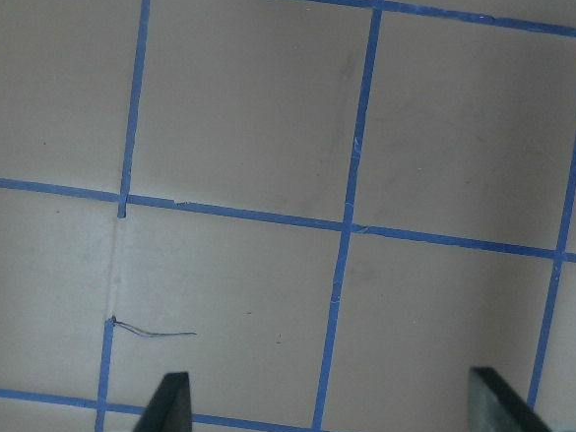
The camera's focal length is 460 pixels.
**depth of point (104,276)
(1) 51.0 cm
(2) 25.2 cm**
(1)

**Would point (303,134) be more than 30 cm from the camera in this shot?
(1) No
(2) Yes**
(2)

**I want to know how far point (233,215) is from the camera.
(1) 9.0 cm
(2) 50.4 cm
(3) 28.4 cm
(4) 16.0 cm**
(2)

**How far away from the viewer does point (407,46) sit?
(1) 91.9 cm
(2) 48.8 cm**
(2)

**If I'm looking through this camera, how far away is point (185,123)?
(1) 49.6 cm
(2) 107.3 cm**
(1)

